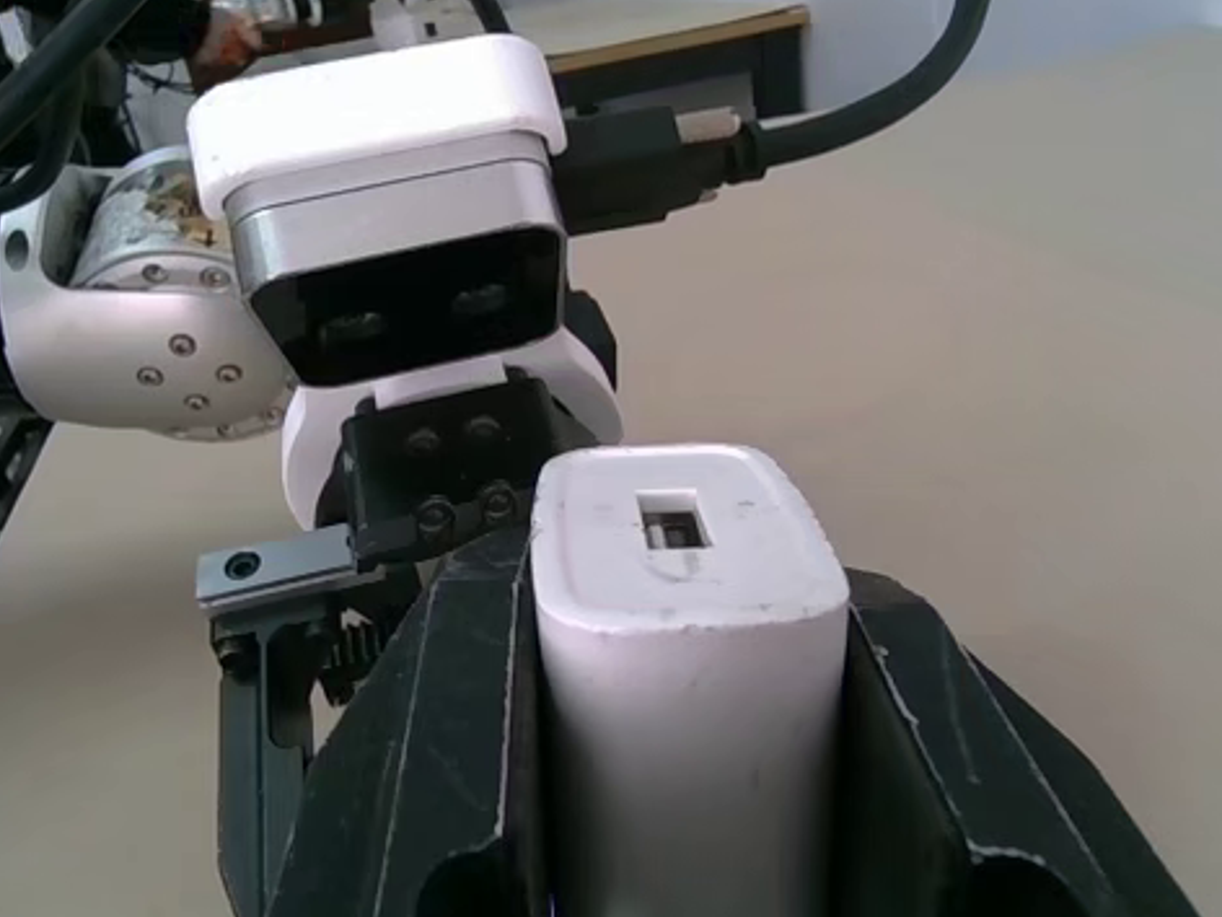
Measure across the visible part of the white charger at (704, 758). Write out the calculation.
True span ≈ 1.9 cm
Edge pixels: (552, 763), (832, 755)
Span in the image = √((832 - 552)² + (763 - 755)²) = 280 px
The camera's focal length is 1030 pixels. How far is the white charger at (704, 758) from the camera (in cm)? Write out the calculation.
Distance from the camera = focal length · true span / span in the image = 1030 · 1.9 / 280 = 7.0 cm
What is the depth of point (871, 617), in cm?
7.6
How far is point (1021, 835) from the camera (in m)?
0.059
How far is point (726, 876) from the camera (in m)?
0.073
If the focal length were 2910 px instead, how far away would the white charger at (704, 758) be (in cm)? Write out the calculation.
Distance from the camera = focal length · true span / span in the image = 2910 · 1.9 / 280 = 19.7 cm
